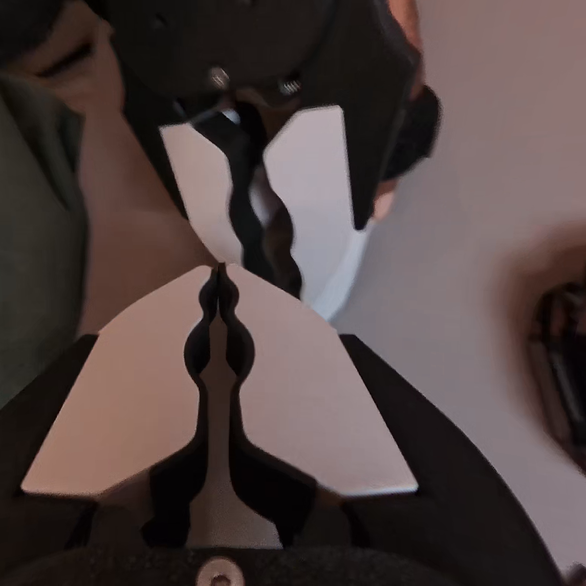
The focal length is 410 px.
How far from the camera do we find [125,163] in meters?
0.25

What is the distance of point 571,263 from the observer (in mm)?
160

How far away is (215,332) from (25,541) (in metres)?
0.16

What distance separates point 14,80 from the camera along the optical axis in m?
0.29

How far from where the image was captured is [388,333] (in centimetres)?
18.0

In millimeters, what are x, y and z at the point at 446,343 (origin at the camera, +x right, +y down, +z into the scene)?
(55, 19, 172)

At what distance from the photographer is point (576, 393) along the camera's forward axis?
5.78 inches

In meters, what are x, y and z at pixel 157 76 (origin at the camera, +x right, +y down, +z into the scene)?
(-0.045, -0.070, 0.126)

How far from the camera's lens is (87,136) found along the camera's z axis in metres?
0.27

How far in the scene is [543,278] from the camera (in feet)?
0.53

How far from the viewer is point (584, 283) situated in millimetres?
142

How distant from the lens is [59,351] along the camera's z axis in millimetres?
234

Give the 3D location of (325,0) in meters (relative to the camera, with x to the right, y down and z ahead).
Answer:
(0.006, -0.068, 0.098)
